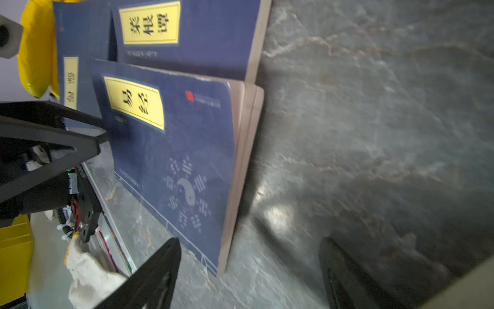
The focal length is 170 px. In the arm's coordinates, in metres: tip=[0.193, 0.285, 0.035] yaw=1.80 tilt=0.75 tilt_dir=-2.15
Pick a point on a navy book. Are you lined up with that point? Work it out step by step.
Navy book: at (167, 112)
Where the gripper would land if lowered vertically: (267, 231)
Error right in the picture: about -0.069 m
Error up in the picture: about 0.079 m
Picture right, in the arm's axes = (cos(yaw), sin(yaw)) = (cos(1.80), sin(1.80)) = (-0.227, 0.974)
Picture up, in the arm's axes = (-sin(yaw), cos(yaw)) = (-0.974, -0.227)
Move = error right * picture right + error up * picture up = -0.069 * (-0.227, 0.974) + 0.079 * (-0.974, -0.227) = (-0.061, -0.085) m
Goal = tip + move = (0.193, 0.285) + (-0.061, -0.085) = (0.132, 0.200) m
Distance to move = sqrt((-0.061)^2 + (-0.085)^2) = 0.105 m
Lined up (within 0.02 m)? 0.105 >= 0.02, so no
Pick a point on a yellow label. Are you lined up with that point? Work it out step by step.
Yellow label: at (134, 99)
Where the gripper would land if lowered vertically: (267, 231)
Error right in the picture: about -0.115 m
Error up in the picture: about 0.096 m
Picture right, in the arm's axes = (cos(yaw), sin(yaw)) = (cos(1.80), sin(1.80)) = (-0.227, 0.974)
Picture up, in the arm's axes = (-sin(yaw), cos(yaw)) = (-0.974, -0.227)
Move = error right * picture right + error up * picture up = -0.115 * (-0.227, 0.974) + 0.096 * (-0.974, -0.227) = (-0.067, -0.134) m
Goal = tip + move = (0.193, 0.285) + (-0.067, -0.134) = (0.126, 0.151) m
Distance to move = sqrt((-0.067)^2 + (-0.134)^2) = 0.150 m
Lined up (within 0.02 m)? 0.150 >= 0.02, so no
